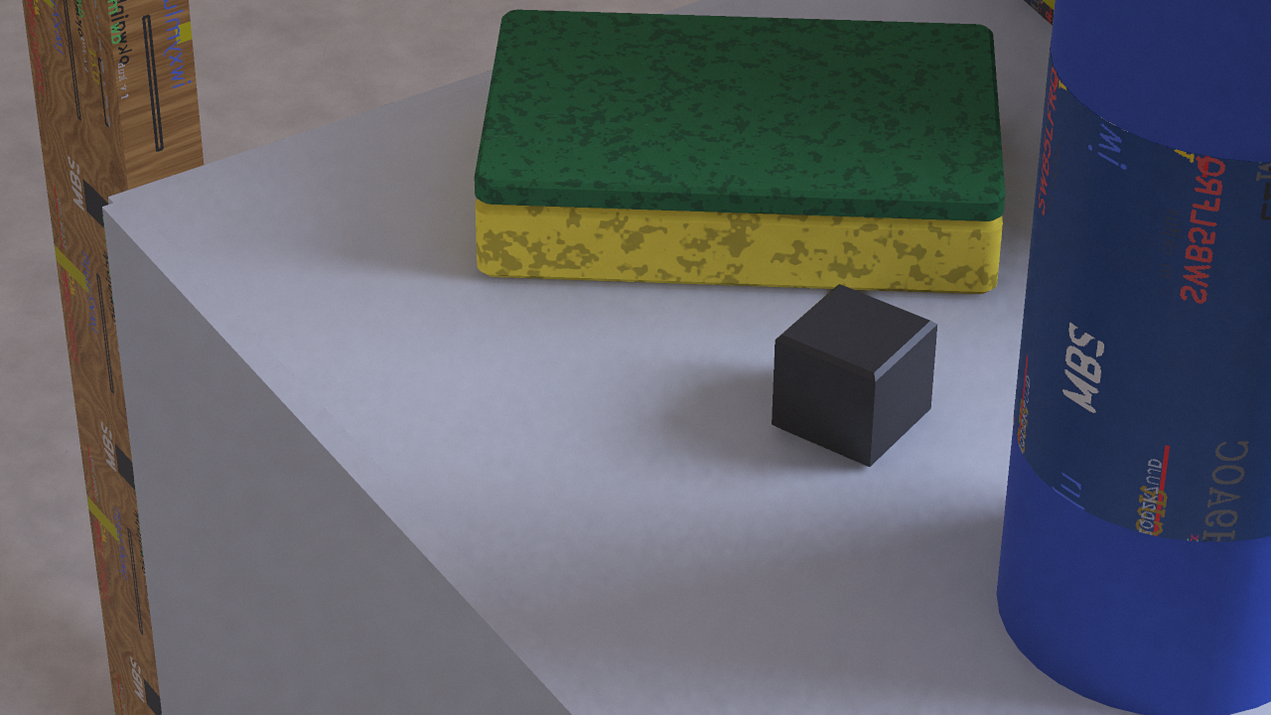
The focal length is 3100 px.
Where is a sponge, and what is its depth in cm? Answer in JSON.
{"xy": [742, 152], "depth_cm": 63.5}
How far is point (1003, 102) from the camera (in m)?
0.70
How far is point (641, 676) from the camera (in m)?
0.55
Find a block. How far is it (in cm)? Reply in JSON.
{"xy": [853, 374], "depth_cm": 58.1}
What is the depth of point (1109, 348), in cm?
49.8
